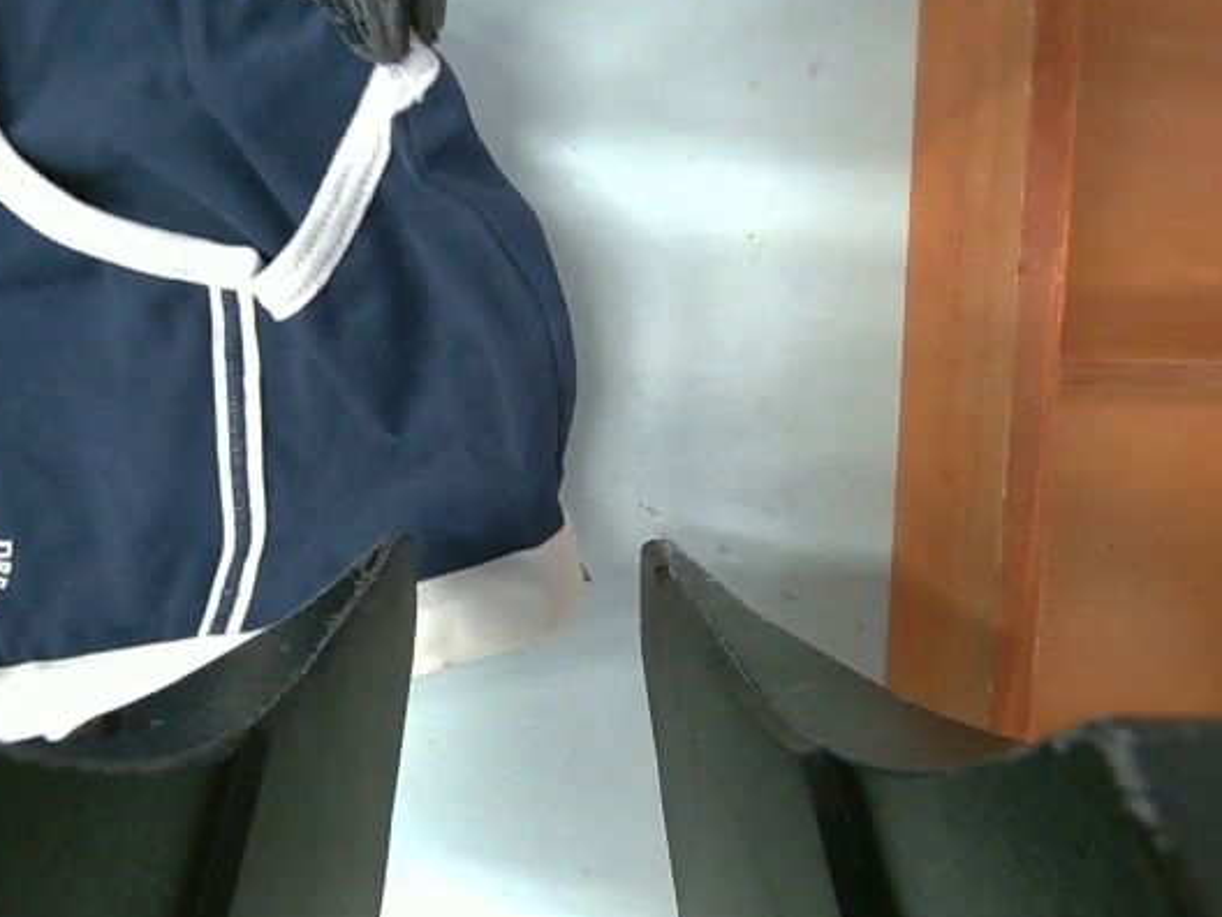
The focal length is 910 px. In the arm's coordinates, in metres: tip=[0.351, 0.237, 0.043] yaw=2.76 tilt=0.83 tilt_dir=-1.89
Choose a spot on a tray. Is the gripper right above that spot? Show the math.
Tray: pixel (984, 290)
Spot straight below the gripper: (531, 544)
Error right in the picture: about 0.070 m
Error up in the picture: about 0.042 m
Picture right, in the arm's axes = (cos(yaw), sin(yaw)) = (cos(2.76), sin(2.76)) = (-0.928, 0.372)
Picture up, in the arm's axes = (-sin(yaw), cos(yaw)) = (-0.372, -0.928)
Move = error right * picture right + error up * picture up = 0.070 * (-0.928, 0.372) + 0.042 * (-0.372, -0.928) = (-0.081, -0.013) m
Goal = tip + move = (0.351, 0.237) + (-0.081, -0.013) = (0.270, 0.224) m
Length of the move = sqrt((-0.081)^2 + (-0.013)^2) = 0.082 m
Lined up (within 0.02 m)? 0.082 >= 0.02, so no
